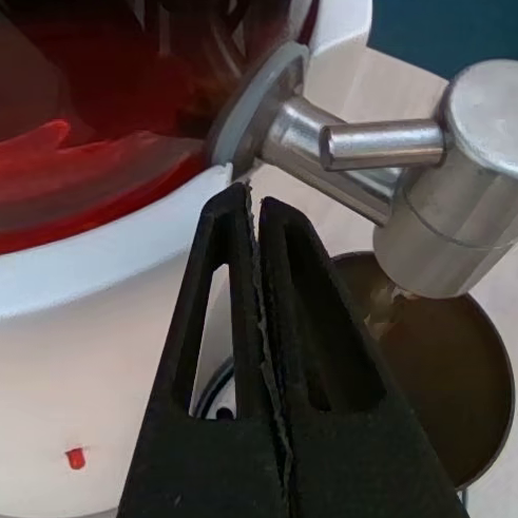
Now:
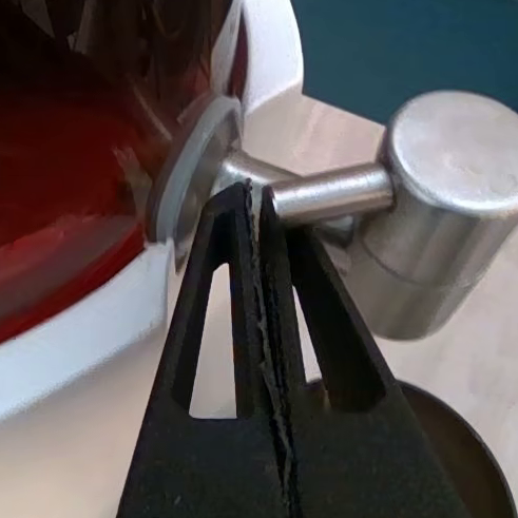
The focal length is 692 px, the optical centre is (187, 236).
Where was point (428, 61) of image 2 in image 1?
[431, 10]
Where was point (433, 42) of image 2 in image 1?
out of view
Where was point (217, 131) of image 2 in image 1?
moved
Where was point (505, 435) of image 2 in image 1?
out of view
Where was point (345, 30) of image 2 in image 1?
out of view
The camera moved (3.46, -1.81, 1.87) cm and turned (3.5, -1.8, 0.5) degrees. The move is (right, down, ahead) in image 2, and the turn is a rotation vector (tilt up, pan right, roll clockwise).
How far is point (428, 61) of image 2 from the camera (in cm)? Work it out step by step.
In image 1: (431, 10)
Lens distortion: small
Without the rotation = (431, 10) rotated by (-3.5, 1.8, -0.5) degrees = (449, 51)
Shift in x = 449 - 428 = 21 px
Pixels from centre = 449 - 187 = 262 px
Depth = (focal length × move right - pixels from centre × move ahead) / shift = (692 × 3.46 - 262 × 1.87) / 21 = (2394.32 - 489.94) / 21 = 1904.38 / 21 = 90.7 cm
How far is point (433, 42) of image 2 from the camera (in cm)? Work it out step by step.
In image 1: out of view, so can't triangulate
Estimated depth ≈ 92.4 cm
